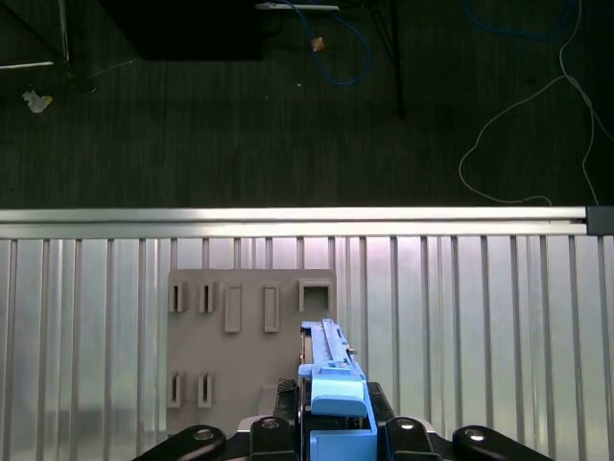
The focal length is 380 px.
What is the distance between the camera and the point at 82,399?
0.462 metres

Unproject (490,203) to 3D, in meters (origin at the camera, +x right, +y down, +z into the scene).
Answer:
(0.659, -0.116, 1.357)

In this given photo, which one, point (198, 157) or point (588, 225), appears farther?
point (198, 157)

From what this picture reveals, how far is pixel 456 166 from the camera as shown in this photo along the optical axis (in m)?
1.356

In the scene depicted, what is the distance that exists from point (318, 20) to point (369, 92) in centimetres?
32.1

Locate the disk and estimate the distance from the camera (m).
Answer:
[331,376], 0.131 m

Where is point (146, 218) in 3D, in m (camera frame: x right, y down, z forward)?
(-0.203, -0.021, 0.477)

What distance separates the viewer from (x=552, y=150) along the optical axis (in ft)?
4.533

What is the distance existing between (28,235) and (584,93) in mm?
1754

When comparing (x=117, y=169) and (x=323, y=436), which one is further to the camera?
(x=117, y=169)

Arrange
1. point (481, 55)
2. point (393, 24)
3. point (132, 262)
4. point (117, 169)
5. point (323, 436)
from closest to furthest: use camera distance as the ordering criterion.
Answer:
point (323, 436) → point (132, 262) → point (393, 24) → point (117, 169) → point (481, 55)

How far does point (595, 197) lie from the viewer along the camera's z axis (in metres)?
1.383

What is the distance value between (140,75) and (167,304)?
45.02 inches

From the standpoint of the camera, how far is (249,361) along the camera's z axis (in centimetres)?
46.2

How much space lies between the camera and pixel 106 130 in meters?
1.305

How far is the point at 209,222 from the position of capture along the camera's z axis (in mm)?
480

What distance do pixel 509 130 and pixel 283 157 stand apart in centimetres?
83.2

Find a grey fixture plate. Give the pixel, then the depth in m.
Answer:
(241, 336), 0.462 m

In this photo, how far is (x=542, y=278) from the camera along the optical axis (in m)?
0.496
